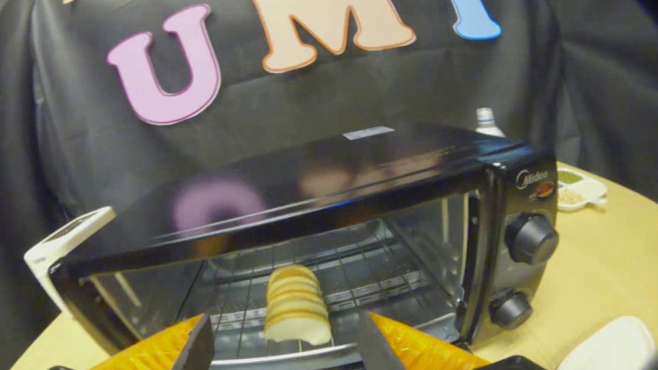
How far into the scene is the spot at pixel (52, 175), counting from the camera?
601 millimetres
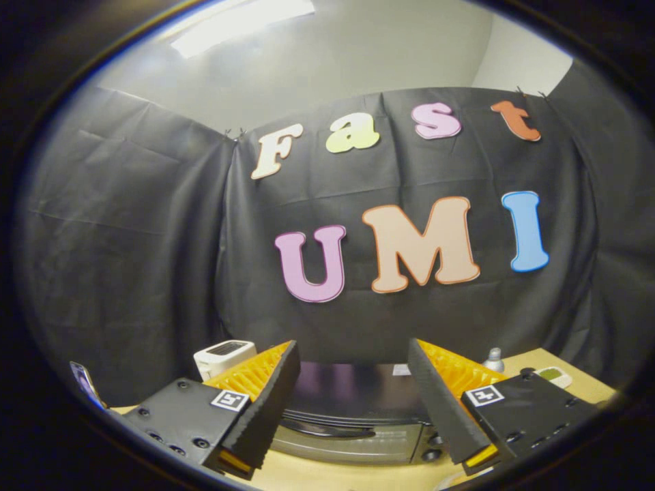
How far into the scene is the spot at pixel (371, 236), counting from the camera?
721 millimetres
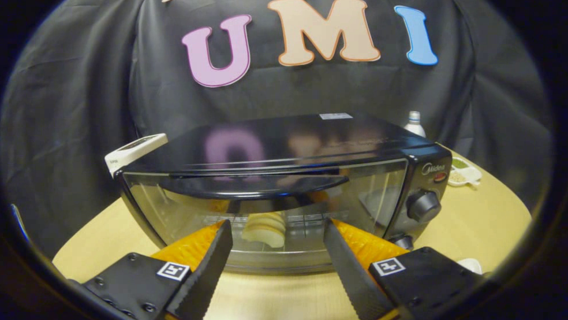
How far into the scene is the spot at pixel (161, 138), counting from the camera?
514 millimetres
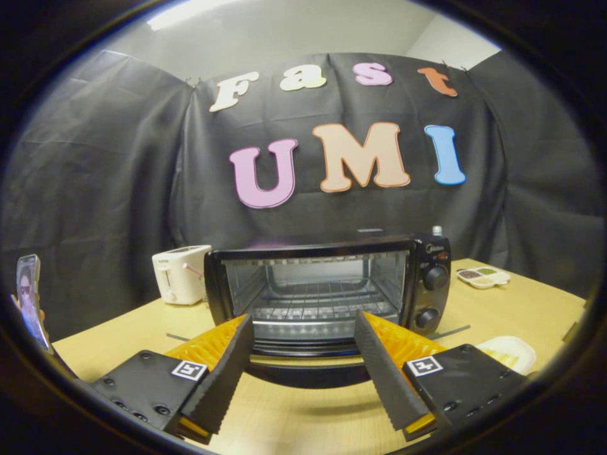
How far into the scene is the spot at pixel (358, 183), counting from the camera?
741 millimetres
